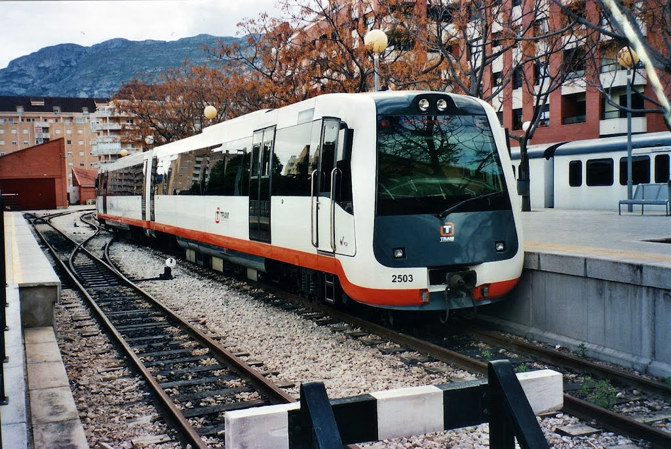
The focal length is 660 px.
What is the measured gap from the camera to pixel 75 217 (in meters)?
46.1

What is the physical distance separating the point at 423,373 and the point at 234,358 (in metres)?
2.01

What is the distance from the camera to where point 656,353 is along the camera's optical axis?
6426mm

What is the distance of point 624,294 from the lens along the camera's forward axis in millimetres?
6859

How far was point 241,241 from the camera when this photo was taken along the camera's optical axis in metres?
12.0

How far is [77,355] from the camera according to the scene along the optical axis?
7816 mm

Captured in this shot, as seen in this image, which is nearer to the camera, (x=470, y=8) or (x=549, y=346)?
(x=549, y=346)

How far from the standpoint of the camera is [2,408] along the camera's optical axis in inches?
171

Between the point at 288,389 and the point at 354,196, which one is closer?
the point at 288,389

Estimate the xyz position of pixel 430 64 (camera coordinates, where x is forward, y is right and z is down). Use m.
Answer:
(27.75, 3.98, -6.69)

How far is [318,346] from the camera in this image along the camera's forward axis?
794 centimetres

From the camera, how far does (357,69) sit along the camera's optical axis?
26.8m

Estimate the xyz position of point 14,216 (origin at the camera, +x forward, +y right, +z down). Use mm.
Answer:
(35781, -17261, -441)

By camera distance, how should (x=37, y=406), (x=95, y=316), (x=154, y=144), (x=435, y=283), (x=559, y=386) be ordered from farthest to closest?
1. (x=154, y=144)
2. (x=95, y=316)
3. (x=435, y=283)
4. (x=37, y=406)
5. (x=559, y=386)

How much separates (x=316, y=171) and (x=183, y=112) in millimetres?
34051

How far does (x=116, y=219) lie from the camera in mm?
25469

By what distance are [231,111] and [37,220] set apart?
1504cm

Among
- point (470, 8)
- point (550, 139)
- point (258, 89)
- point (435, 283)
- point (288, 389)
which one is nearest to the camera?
point (288, 389)

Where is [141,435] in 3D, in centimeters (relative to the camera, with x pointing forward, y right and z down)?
(521, -152, 166)

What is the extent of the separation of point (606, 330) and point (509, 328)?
1.66m

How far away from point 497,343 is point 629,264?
71.3 inches

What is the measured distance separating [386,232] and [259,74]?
2290 cm

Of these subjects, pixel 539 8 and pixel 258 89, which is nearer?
pixel 539 8
